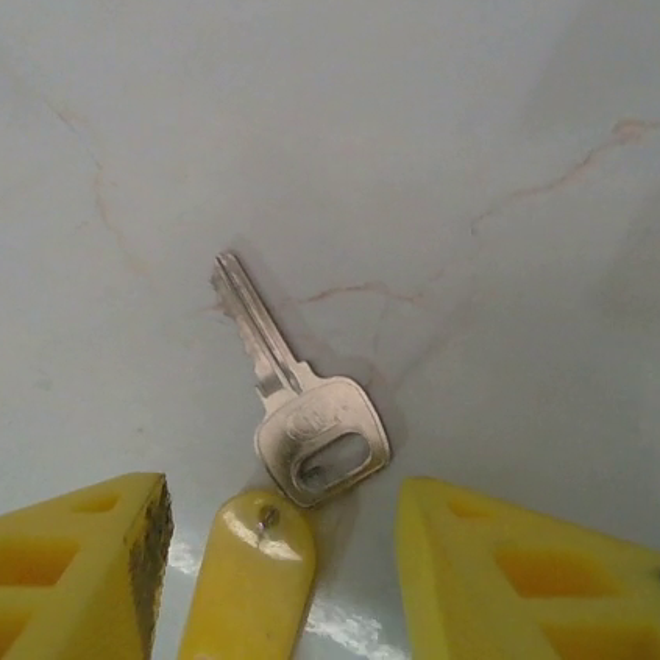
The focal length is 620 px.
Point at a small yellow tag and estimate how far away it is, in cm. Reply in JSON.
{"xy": [248, 574], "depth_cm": 11.4}
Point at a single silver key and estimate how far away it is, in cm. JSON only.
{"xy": [301, 403], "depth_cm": 12.1}
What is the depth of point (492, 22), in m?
0.113
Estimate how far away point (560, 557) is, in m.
0.070
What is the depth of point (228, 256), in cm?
12.9
